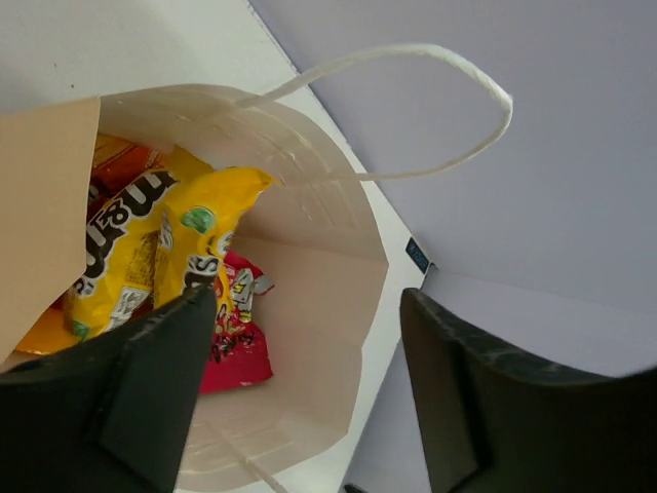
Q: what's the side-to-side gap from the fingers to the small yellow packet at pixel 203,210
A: The sideways correction needed to align the end effector with the small yellow packet at pixel 203,210 is 0.050 m to the left.
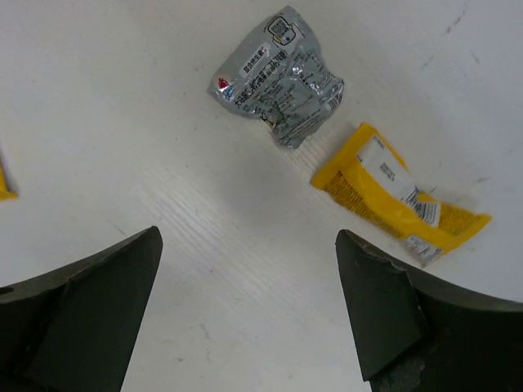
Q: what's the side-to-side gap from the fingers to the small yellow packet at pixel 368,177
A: The sideways correction needed to align the end effector with the small yellow packet at pixel 368,177 is 0.086 m to the right.
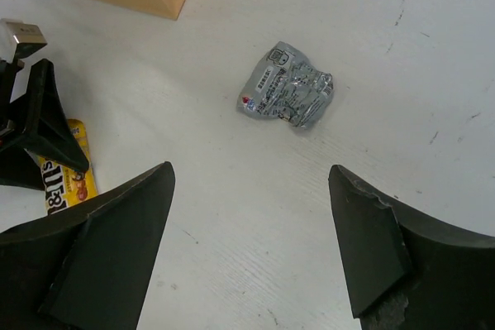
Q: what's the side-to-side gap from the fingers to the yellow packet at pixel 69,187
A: The sideways correction needed to align the end effector with the yellow packet at pixel 69,187 is 0.204 m to the left.
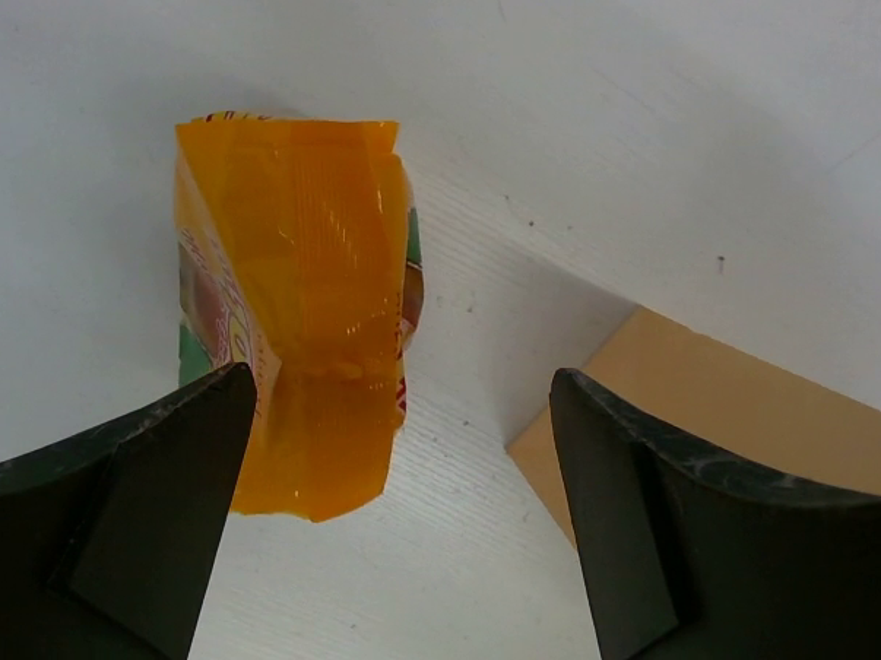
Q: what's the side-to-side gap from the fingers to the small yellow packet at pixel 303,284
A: The sideways correction needed to align the end effector with the small yellow packet at pixel 303,284 is 0.025 m to the left.
